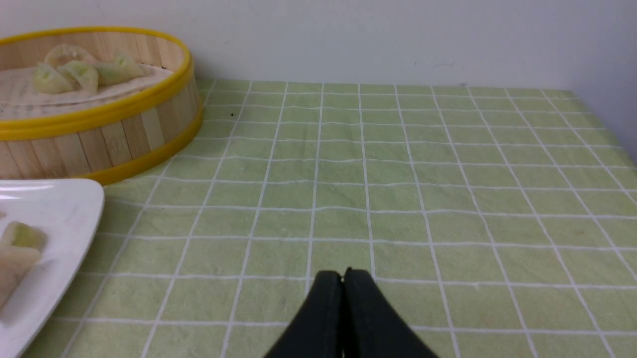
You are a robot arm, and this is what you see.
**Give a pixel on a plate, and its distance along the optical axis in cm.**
(59,213), 37 centimeters

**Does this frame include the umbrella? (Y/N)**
N

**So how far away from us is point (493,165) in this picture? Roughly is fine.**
45 centimeters

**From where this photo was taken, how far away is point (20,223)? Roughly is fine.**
34 centimeters

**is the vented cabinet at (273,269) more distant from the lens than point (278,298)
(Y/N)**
Not in the image

